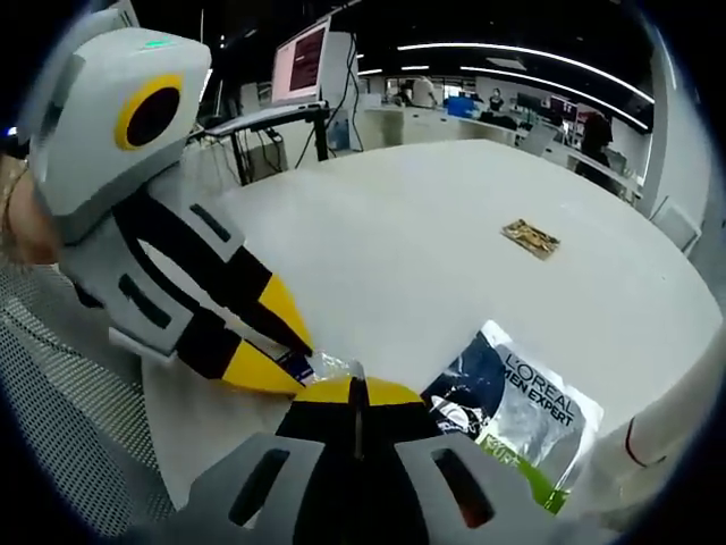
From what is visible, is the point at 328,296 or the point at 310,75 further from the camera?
the point at 310,75

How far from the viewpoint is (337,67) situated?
2.928 meters

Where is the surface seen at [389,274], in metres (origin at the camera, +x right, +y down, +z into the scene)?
(0.024, 0.001, 0.193)

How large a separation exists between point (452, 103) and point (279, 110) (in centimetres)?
240.8

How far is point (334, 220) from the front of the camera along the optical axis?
0.871 ft

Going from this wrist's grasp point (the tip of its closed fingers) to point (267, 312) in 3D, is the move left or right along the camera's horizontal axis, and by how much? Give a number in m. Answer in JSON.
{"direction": "left", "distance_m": 0.058}

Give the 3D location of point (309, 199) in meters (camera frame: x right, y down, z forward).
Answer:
(-0.071, -0.103, 0.320)

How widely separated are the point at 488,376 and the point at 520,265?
13.0 cm

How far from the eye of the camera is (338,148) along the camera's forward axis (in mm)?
3436

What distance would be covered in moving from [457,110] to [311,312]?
275.8 centimetres

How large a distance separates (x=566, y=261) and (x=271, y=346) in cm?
29.8

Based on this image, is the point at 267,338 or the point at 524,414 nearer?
the point at 524,414

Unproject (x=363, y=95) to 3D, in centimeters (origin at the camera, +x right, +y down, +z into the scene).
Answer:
(5.4, -260.9, 284.2)

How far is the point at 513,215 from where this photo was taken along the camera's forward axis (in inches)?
10.63

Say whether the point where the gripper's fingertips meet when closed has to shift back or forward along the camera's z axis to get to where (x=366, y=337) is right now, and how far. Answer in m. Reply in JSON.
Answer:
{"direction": "forward", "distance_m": 0.020}

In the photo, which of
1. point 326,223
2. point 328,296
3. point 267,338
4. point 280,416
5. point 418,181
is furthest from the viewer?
point 418,181

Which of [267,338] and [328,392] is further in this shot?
[267,338]

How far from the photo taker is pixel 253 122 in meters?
0.395

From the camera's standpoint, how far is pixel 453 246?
218 mm

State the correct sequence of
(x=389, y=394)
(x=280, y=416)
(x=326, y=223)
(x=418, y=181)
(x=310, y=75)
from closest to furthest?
(x=389, y=394) < (x=280, y=416) < (x=326, y=223) < (x=418, y=181) < (x=310, y=75)

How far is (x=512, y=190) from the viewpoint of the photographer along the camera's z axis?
1.130ft

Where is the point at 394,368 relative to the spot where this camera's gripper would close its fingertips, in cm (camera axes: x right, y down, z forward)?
(0.8, 0.0, 0.3)

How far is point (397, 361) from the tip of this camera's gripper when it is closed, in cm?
1.3

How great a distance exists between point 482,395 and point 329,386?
8.3 centimetres

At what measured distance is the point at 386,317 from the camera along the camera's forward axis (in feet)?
0.523

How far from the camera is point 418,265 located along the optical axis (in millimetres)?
200

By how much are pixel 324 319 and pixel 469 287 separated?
113mm
